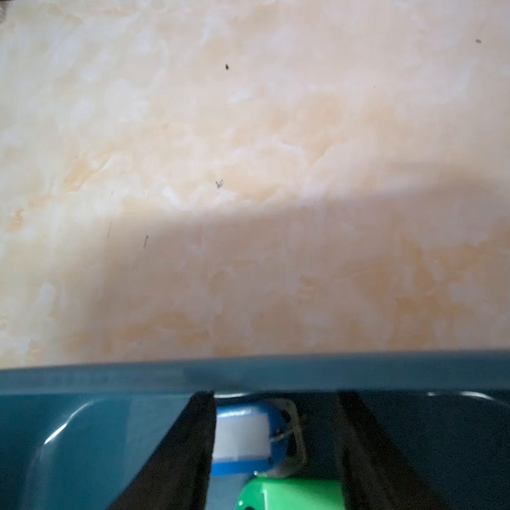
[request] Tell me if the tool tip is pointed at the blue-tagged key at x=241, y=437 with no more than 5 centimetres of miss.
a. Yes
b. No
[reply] a
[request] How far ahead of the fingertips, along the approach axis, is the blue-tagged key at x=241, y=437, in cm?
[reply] 0.6 centimetres
